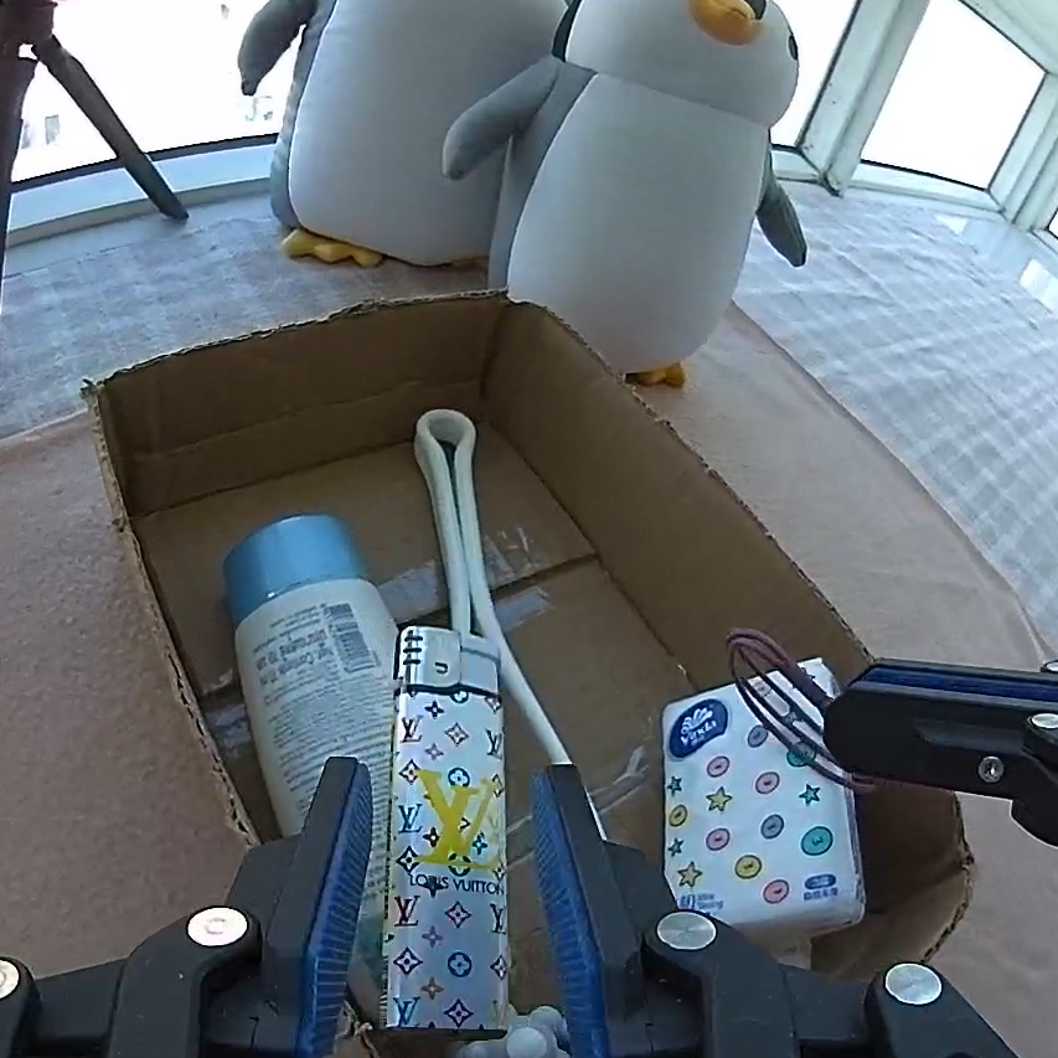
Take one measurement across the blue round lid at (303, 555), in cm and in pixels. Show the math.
Actual size ≈ 4.0 cm
Endpoints: (224, 586), (351, 538)
Apparent size = √((351 − 224)² + (586 − 538)²) = 136 px
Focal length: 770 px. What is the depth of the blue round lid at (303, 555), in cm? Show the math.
Distance = focal length × actual size / apparent size = 770 × 4.0 / 136 = 22.6 cm
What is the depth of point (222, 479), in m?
0.266
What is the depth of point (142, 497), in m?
0.252
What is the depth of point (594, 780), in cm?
22.7
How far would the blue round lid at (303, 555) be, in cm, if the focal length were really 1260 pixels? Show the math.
Distance = focal length × actual size / apparent size = 1260 × 4.0 / 136 = 37.1 cm
